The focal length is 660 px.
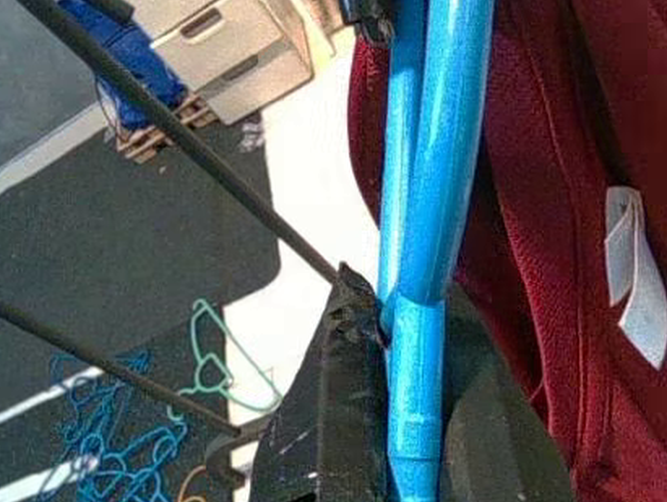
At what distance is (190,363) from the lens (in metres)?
1.239

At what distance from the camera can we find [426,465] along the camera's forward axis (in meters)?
0.070

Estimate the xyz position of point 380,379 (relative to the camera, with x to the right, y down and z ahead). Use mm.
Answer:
(5, 15, 78)

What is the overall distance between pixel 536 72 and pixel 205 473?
1059 mm

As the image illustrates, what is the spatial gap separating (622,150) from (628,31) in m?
0.032

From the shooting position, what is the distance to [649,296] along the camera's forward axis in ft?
0.623

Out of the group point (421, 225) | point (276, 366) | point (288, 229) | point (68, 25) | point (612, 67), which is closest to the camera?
point (421, 225)

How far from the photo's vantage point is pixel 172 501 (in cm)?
108.5

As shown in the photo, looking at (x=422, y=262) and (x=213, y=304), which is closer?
(x=422, y=262)

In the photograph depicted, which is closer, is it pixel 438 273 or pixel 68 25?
pixel 438 273

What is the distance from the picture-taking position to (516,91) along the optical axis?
5.52 inches

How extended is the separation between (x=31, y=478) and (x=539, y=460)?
1.410 meters

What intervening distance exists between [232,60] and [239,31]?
0.072 metres

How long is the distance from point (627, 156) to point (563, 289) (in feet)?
0.122

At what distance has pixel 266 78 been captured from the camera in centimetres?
160.1

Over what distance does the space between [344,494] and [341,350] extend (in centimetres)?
2.0

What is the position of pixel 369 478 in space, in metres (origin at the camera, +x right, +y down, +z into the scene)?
(0.003, 0.022, 0.066)

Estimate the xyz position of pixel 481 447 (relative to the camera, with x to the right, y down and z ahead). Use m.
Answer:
(0.015, 0.020, 0.069)

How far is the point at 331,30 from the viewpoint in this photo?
1.710 m

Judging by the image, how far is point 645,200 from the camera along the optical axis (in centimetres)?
17.7

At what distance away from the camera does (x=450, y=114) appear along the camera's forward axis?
0.229 feet

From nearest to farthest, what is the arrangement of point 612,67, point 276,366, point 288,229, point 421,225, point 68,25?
1. point 421,225
2. point 612,67
3. point 68,25
4. point 288,229
5. point 276,366

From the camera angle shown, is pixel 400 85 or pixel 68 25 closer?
pixel 400 85
